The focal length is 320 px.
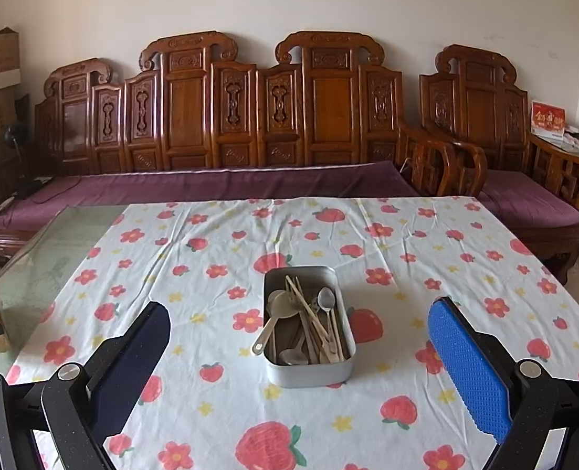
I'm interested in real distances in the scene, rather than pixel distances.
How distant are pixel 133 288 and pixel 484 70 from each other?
5.915ft

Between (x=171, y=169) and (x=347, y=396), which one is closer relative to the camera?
(x=347, y=396)

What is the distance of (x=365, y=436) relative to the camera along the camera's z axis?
1.110 ft

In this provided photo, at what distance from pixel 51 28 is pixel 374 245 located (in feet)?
6.877

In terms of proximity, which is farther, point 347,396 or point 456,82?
point 456,82

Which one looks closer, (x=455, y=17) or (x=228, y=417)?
(x=228, y=417)

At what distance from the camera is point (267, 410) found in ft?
1.240

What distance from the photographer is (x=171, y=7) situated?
1.249 m

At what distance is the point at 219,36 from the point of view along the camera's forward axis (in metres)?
1.306

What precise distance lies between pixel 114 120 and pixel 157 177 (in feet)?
1.470

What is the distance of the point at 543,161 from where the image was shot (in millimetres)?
1287

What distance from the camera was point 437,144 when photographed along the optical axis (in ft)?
3.322

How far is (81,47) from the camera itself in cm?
131.2

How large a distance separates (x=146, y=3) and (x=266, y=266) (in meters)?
1.540

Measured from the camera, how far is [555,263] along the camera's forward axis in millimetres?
1120

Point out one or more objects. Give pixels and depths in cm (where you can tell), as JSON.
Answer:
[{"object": "grey metal tin", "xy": [308, 371], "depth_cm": 38.6}, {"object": "bare glass table strip", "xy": [37, 275]}, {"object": "flowered tablecloth", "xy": [300, 442], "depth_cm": 33.6}, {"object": "carved wooden sofa", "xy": [248, 149], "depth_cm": 149.2}, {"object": "metal spoon", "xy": [326, 300], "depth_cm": 53.5}]

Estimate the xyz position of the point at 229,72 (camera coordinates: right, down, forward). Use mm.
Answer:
(-291, -769, 1379)

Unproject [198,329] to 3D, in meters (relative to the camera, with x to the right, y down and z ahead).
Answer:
(-0.151, 0.158, 0.504)
